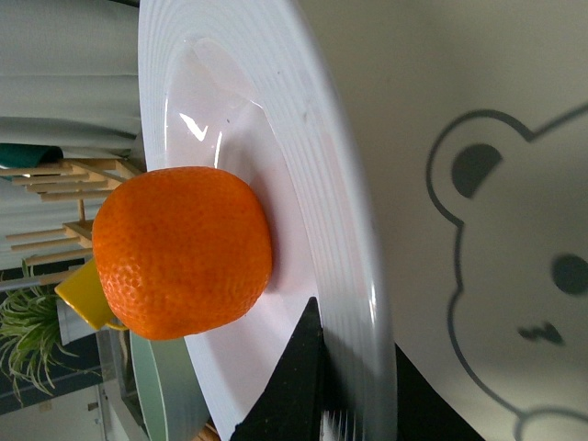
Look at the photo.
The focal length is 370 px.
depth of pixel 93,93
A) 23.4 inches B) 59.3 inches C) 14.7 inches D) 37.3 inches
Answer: C
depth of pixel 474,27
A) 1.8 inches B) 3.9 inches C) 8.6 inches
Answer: B
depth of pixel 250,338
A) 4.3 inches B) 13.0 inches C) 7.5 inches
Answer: C
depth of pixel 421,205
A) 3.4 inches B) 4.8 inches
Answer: B
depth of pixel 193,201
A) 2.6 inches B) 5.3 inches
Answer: B
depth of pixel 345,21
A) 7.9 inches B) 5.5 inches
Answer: B
